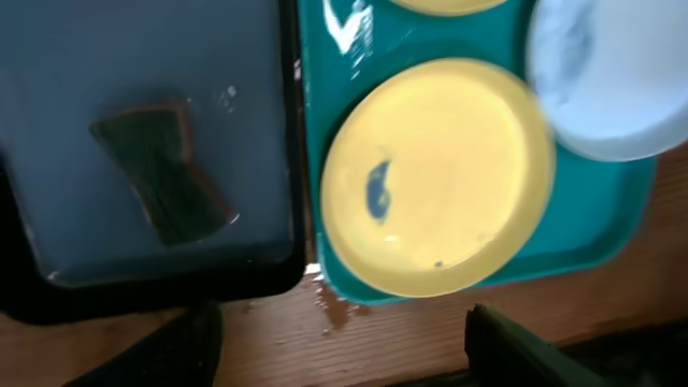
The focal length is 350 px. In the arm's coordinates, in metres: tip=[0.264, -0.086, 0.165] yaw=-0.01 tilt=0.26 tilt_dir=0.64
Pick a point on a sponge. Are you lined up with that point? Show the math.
Sponge: at (161, 176)
Going straight down, the gripper lands at: (297, 174)
Gap right in the picture ≈ -0.088 m
Gap up in the picture ≈ 0.003 m
Picture right, in the arm's axes = (cos(yaw), sin(yaw)) = (cos(-0.01), sin(-0.01)) = (1.000, -0.010)
Picture up, in the arm's axes = (-sin(yaw), cos(yaw)) = (0.010, 1.000)
Move = gap right · picture right + gap up · picture up = -0.088 · (1.000, -0.010) + 0.003 · (0.010, 1.000) = (-0.088, 0.004) m
Target = tip + move = (0.264, -0.086) + (-0.088, 0.004) = (0.176, -0.082) m
Distance to move = √((-0.088)² + 0.004²) = 0.088 m
Lined up (within 0.02 m)? 0.088 ≥ 0.02, so no
